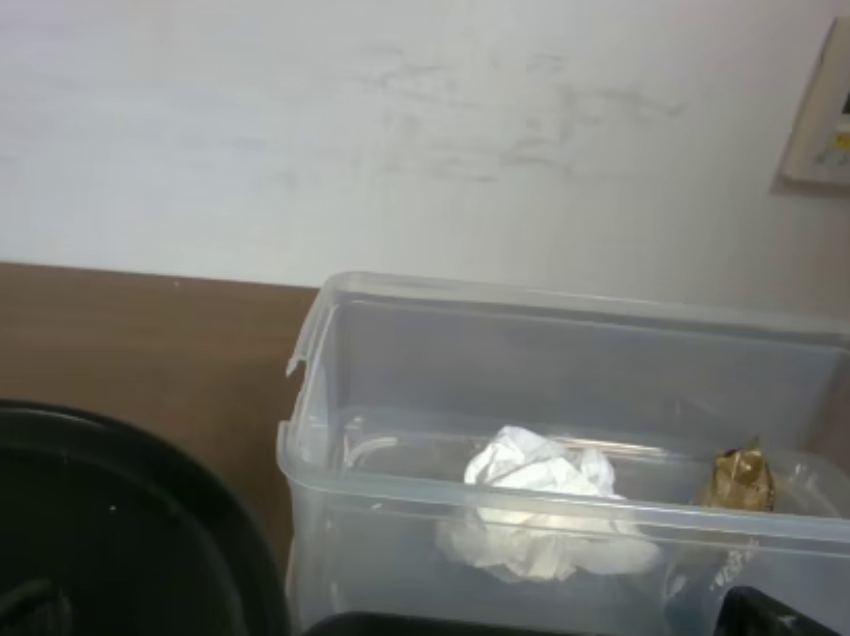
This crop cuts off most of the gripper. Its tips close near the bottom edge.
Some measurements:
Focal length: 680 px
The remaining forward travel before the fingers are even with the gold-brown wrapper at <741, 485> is 0.24 metres.
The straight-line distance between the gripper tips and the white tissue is 0.15 metres.
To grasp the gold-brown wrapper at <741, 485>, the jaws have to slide right.
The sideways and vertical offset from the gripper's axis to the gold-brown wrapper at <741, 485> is 0.19 metres right and 0.14 metres down.
